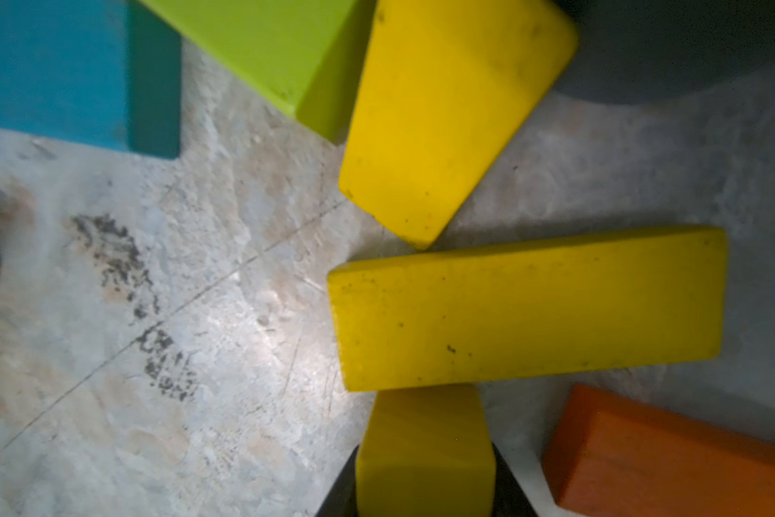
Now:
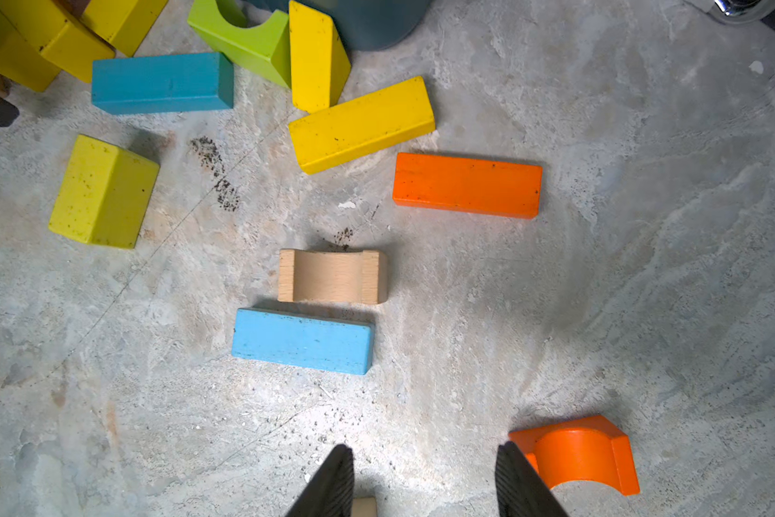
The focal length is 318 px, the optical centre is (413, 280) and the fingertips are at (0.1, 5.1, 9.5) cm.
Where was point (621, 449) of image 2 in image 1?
out of view
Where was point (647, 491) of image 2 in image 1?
out of view
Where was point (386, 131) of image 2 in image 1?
[587, 360]
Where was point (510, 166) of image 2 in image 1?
out of view
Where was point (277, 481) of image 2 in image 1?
out of view
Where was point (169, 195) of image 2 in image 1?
[31, 334]
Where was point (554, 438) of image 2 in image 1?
out of view
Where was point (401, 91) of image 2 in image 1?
[652, 262]
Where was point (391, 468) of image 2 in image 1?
out of view
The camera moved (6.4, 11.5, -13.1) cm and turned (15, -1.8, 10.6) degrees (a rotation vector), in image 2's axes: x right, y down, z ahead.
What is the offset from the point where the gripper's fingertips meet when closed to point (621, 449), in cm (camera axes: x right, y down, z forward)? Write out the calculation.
In image 1: out of view, so can't triangulate
Depth ≈ 17.1 cm
Right of the camera ≈ 11.2 cm
Down from the camera ≈ 8.5 cm
Offset = (right, down, depth) − fingertips = (11.2, 8.5, 17.1) − (0.1, 5.1, 9.5) = (11.1, 3.4, 7.6) cm
If I closed now, would that point be between the fingertips? no
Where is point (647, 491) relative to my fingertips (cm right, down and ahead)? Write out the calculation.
In image 1: out of view, so can't triangulate
Depth ≈ 19.6 cm
Right of the camera ≈ 14.5 cm
Down from the camera ≈ 12.2 cm
Offset = (right, down, depth) − fingertips = (14.5, 12.2, 19.6) − (0.1, 5.1, 9.5) = (14.4, 7.1, 10.1) cm
If I closed now, would that point be between the fingertips? no
